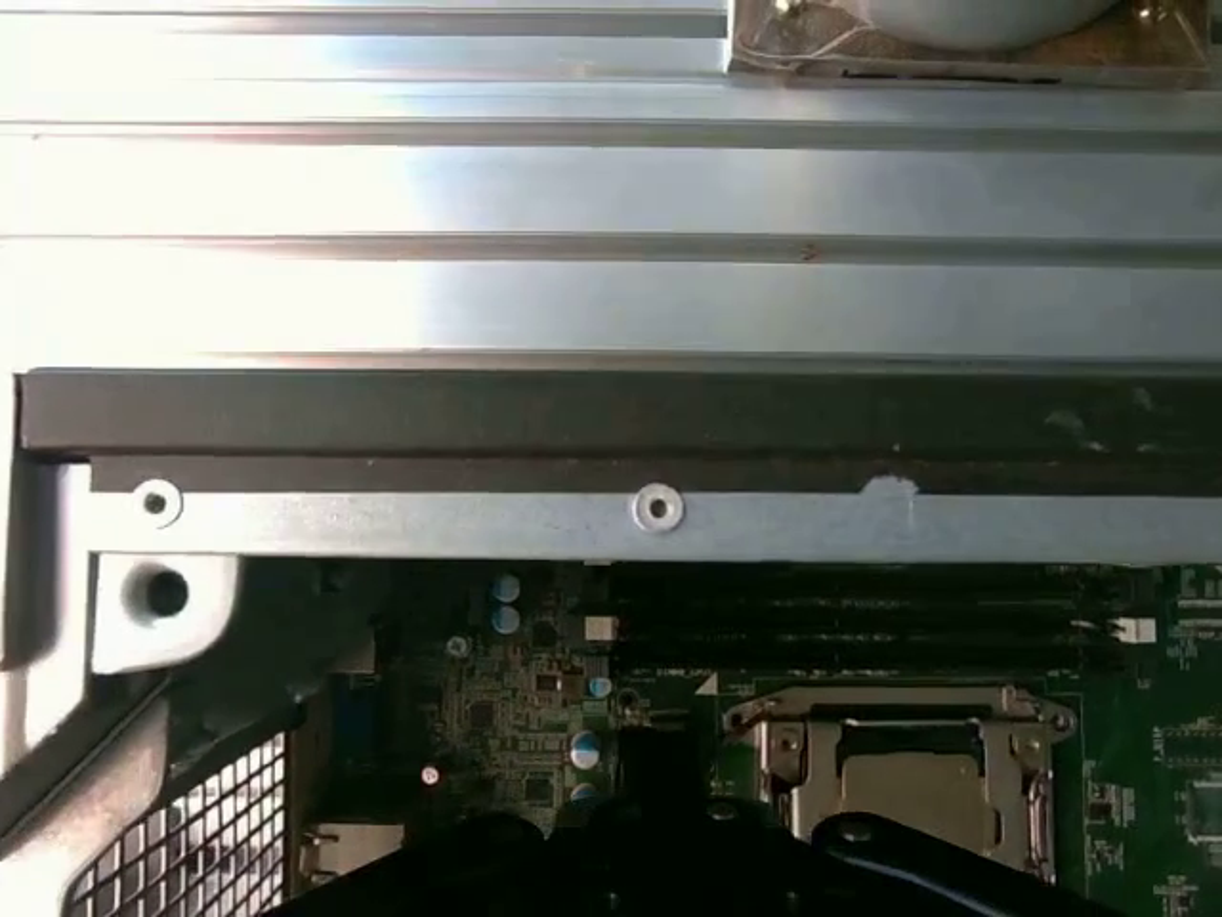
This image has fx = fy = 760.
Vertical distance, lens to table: 9.6 inches
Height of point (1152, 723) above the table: 0.8 inches
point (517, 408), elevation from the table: 6.7 inches
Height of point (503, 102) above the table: 0.0 inches
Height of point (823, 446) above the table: 6.7 inches
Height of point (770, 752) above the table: 1.0 inches
